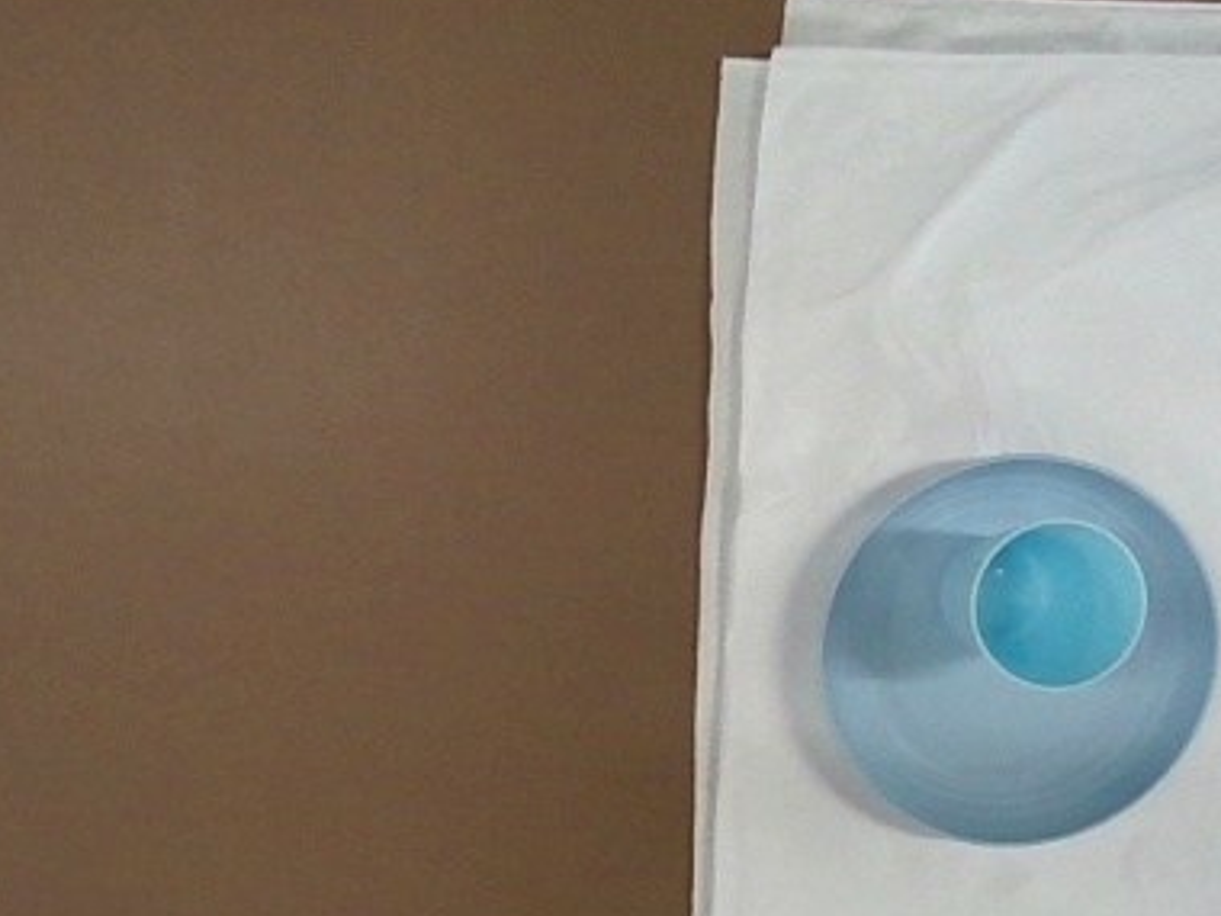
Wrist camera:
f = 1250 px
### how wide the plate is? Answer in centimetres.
roughly 19.7 centimetres

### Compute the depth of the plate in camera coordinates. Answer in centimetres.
Estimated at 64.0 centimetres.

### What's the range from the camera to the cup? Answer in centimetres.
61.8 centimetres, roughly.

